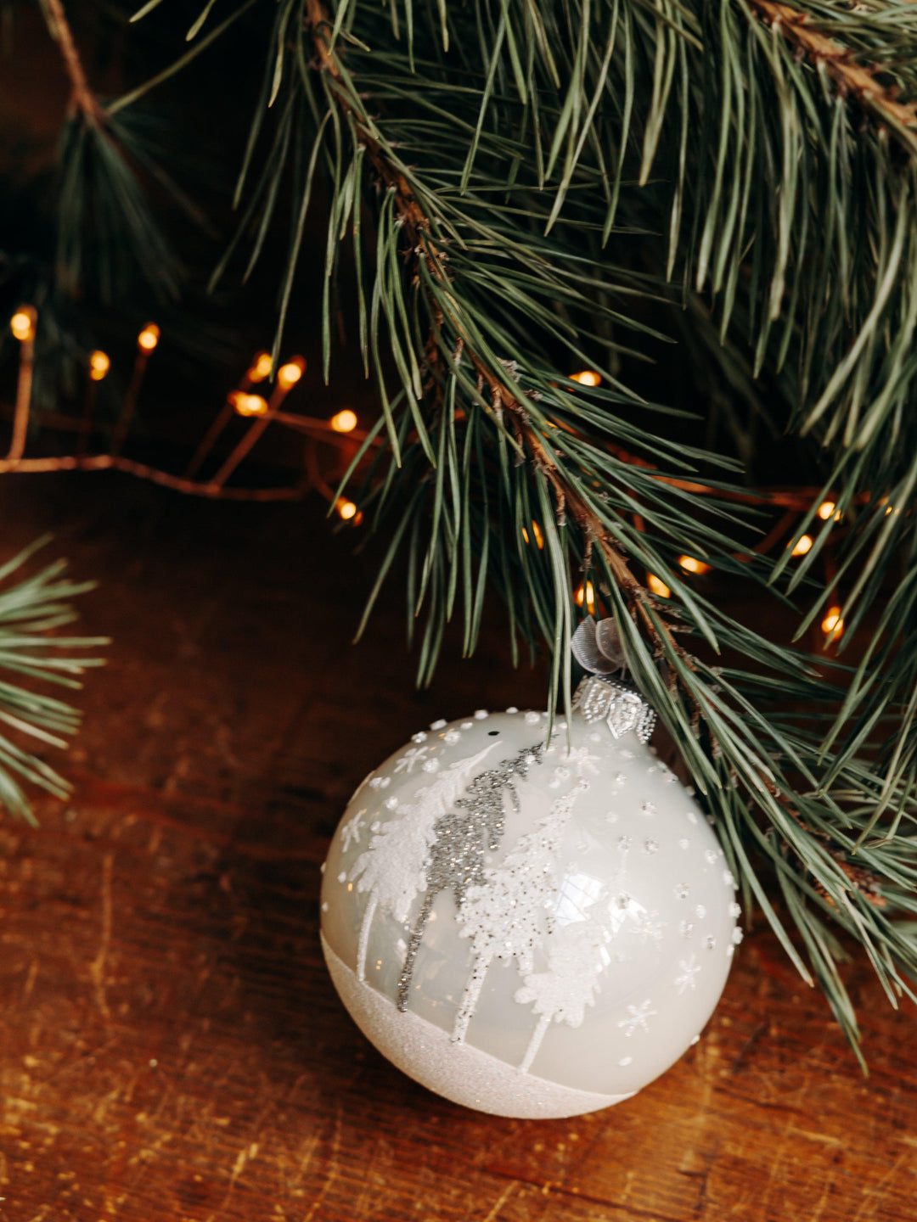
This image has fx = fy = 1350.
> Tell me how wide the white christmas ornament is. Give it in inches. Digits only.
3.2
